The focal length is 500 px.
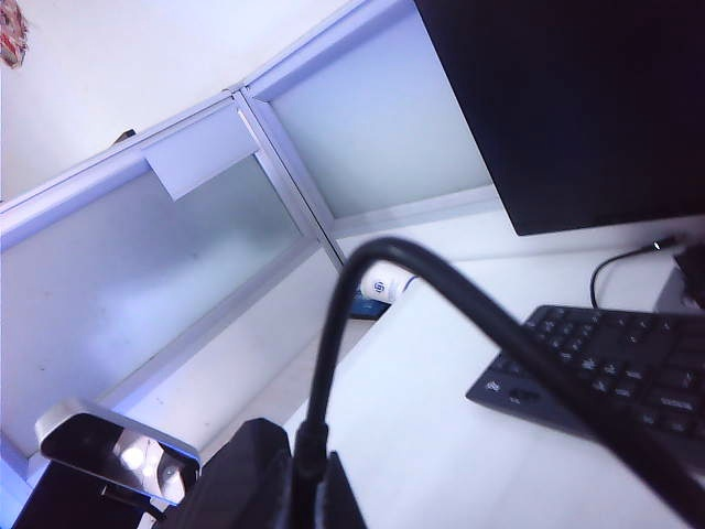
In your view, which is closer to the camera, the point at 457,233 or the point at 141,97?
the point at 457,233

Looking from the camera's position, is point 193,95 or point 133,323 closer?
point 133,323

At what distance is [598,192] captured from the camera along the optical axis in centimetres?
46.8

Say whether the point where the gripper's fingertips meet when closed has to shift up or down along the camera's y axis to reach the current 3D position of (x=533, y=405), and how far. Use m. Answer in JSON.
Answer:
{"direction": "down", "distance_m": 0.082}

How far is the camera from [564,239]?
0.63 meters

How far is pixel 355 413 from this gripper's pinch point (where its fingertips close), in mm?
484

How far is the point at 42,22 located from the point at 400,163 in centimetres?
110.4

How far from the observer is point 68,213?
696 mm

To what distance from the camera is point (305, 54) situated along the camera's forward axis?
72.4 cm

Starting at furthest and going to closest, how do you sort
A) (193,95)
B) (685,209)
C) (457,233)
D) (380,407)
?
(193,95)
(457,233)
(380,407)
(685,209)

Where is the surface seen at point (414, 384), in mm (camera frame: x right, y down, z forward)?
(62, 134, 556)

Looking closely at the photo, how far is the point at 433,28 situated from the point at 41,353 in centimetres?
62.2

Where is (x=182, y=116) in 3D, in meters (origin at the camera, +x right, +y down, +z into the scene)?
(-0.279, -0.232, 0.796)

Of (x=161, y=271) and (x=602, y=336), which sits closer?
(x=602, y=336)

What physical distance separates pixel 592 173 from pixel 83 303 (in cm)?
65.6

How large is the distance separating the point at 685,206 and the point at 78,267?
721mm

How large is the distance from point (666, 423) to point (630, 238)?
0.942ft

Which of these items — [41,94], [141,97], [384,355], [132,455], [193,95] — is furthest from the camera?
[41,94]

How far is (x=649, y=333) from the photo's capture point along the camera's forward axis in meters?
0.42

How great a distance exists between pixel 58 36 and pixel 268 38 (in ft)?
2.53

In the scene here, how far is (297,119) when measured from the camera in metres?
0.84

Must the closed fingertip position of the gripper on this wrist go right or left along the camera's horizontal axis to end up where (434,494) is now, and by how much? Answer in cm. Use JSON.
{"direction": "right", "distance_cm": 7.1}

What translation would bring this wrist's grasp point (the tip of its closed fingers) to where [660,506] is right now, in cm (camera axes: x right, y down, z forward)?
(20.0, 11.7, 22.2)

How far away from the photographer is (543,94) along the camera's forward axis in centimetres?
44.5

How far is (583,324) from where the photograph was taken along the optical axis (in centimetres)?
47.1

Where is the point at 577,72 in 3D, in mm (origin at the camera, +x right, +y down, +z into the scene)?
(181, -157, 416)

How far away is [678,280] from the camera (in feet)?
1.57
